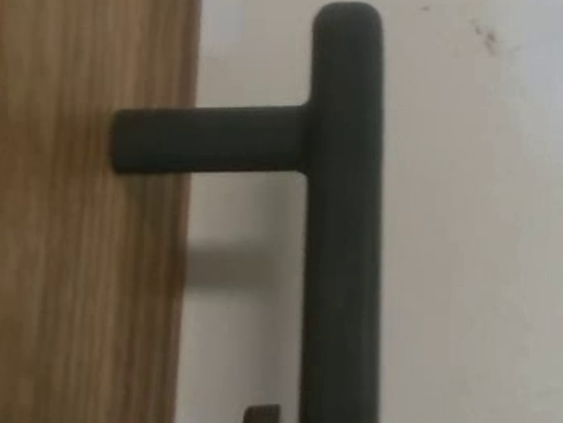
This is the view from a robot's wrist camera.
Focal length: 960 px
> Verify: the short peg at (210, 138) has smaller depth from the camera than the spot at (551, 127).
yes
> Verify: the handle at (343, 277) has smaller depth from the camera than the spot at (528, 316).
yes
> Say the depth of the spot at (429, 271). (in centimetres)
24.8
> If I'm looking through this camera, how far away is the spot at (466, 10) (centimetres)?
27.0
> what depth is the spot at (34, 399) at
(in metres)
0.159
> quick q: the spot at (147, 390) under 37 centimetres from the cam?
yes
